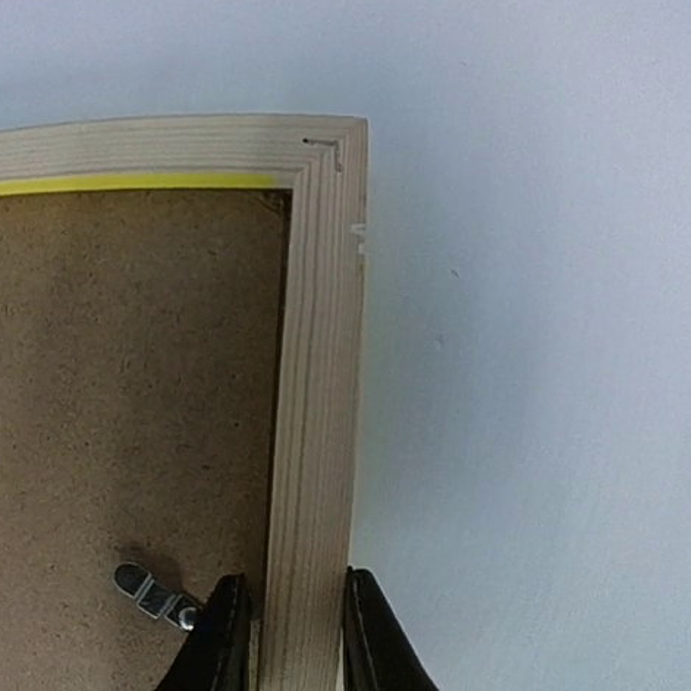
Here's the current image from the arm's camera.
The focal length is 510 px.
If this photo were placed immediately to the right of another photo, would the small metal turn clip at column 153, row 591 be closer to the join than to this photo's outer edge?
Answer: Yes.
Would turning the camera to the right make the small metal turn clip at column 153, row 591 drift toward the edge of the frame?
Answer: Yes.
